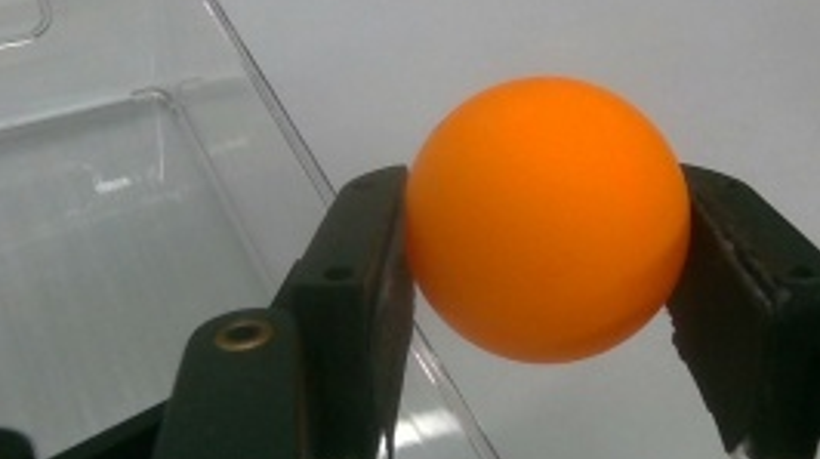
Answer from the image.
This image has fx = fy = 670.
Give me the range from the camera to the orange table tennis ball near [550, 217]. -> Around 7.1 centimeters
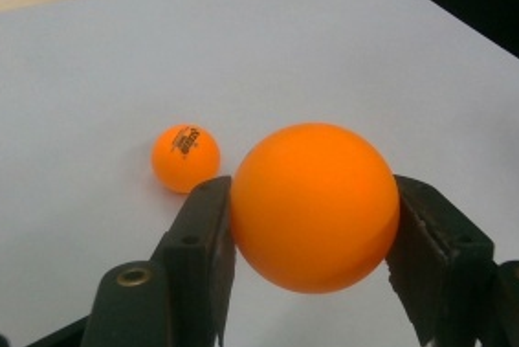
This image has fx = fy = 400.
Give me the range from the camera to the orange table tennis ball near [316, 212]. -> Around 7.1 centimeters
